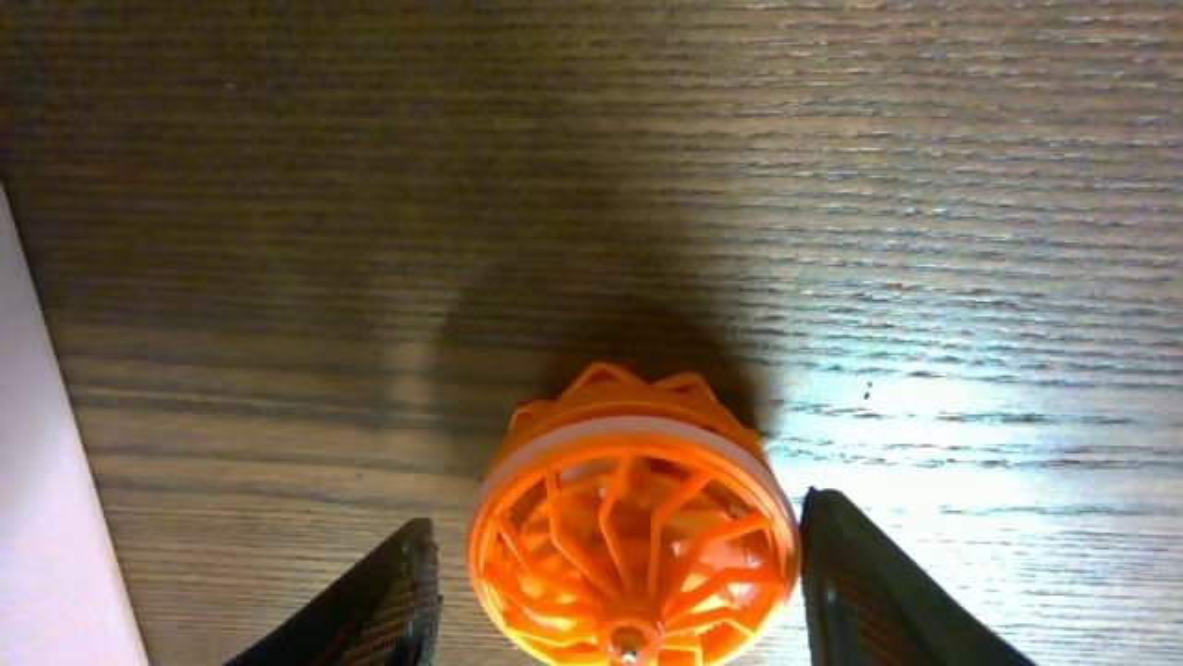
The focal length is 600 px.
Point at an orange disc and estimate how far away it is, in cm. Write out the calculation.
Pixel: (634, 542)
Edges: (476, 512), (794, 518)
Span in the image = √((794 − 476)² + (518 − 512)²) = 318 px
True span ≈ 4.6 cm
Distance = focal length × true span ÷ span in the image = 600 × 4.6 ÷ 318 = 8.7 cm
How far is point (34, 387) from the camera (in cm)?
10.8
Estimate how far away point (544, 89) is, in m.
0.089
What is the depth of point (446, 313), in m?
0.103
